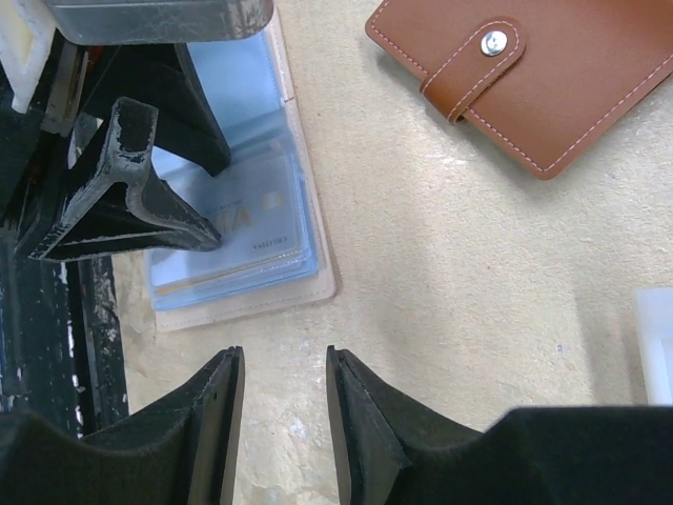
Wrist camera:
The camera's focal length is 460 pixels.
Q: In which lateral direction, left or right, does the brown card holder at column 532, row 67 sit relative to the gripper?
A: Right, as far as I can tell.
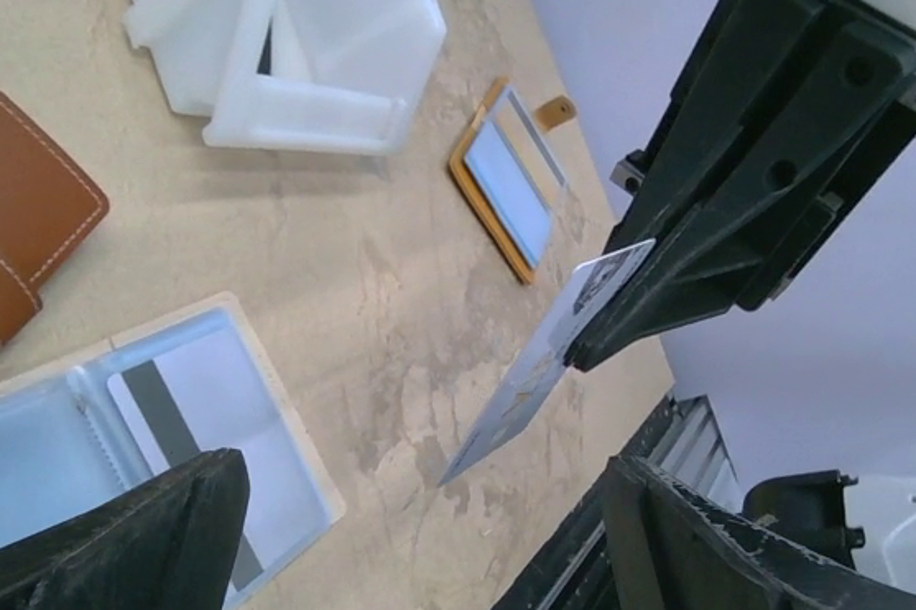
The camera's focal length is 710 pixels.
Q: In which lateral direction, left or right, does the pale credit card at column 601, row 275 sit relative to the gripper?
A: Right, as far as I can tell.
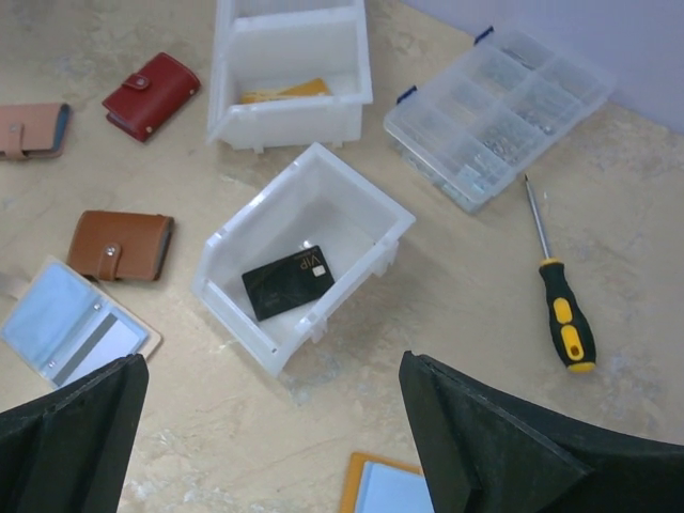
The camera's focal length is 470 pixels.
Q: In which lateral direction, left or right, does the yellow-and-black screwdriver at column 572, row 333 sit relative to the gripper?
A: Right, as far as I can tell.
